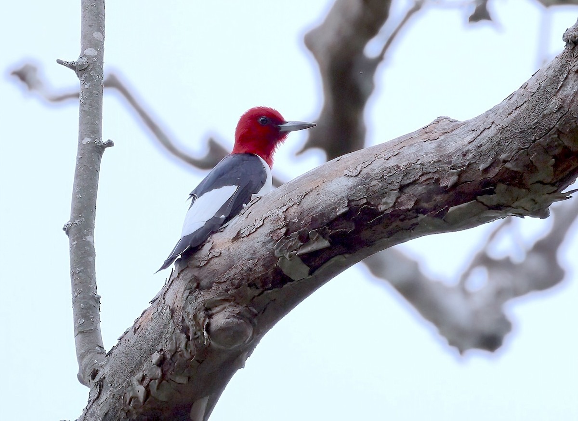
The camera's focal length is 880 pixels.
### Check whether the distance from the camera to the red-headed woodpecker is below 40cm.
no

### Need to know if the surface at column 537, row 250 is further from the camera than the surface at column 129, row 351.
yes

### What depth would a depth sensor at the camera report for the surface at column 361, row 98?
104.5cm

